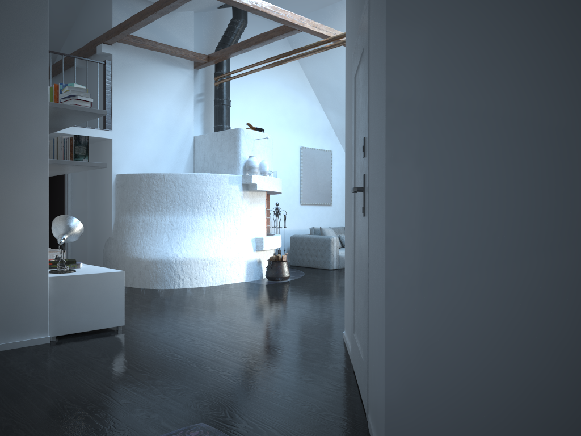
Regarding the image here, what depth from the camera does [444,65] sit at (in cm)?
169

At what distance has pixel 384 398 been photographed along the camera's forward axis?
6.13 feet

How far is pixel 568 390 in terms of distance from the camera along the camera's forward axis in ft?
4.66

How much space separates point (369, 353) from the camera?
93.3 inches

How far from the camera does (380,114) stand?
78.4 inches

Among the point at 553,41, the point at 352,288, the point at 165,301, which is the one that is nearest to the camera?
the point at 553,41

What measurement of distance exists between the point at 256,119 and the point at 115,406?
7553 mm

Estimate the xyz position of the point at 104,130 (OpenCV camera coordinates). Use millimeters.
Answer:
(-2718, -1270, 7336)

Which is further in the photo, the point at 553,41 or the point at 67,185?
the point at 67,185

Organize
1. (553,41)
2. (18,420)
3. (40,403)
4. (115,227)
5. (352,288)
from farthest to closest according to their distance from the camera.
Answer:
(115,227)
(352,288)
(40,403)
(18,420)
(553,41)

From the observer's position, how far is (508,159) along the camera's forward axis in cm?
154

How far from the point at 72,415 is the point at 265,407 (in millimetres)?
951

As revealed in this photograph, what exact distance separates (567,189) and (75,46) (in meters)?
8.74

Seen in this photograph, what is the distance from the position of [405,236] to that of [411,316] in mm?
284

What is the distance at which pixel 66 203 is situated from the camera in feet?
25.8

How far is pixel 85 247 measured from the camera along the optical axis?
8055mm

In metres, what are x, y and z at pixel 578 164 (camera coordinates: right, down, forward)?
(0.80, -0.15, 1.40)

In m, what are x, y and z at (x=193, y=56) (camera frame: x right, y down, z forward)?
(-1.55, -2.58, 8.04)

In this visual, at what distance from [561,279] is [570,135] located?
406 millimetres

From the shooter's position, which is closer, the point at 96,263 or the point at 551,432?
the point at 551,432

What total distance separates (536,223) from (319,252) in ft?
25.8

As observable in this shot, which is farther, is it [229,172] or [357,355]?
[229,172]

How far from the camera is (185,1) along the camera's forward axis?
19.3 ft
